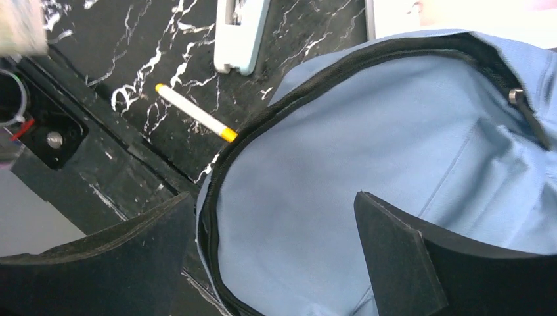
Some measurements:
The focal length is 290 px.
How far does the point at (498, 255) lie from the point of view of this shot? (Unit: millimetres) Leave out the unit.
58

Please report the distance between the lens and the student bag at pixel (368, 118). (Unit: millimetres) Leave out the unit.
209

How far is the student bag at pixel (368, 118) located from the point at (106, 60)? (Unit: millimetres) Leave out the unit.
309

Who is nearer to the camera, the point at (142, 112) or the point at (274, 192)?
point at (274, 192)

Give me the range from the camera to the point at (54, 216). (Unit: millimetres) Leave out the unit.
358

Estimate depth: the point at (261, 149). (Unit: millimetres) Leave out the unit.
202

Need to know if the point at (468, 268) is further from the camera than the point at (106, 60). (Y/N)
N

